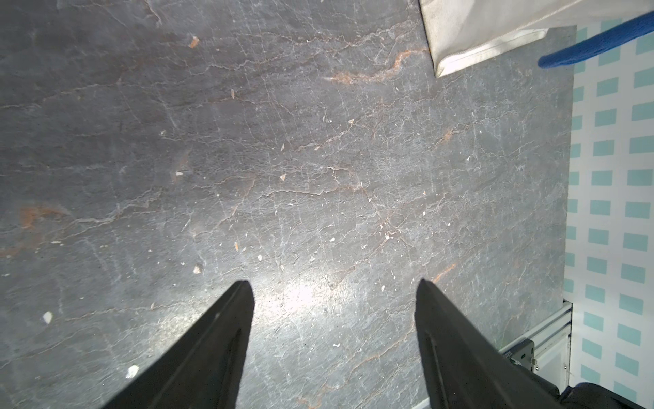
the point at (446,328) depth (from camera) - 0.069 m.
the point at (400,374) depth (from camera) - 0.282 m.
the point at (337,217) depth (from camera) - 0.231 m.
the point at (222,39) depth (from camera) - 0.177 m.
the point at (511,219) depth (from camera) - 0.397 m.
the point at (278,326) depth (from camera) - 0.206 m.
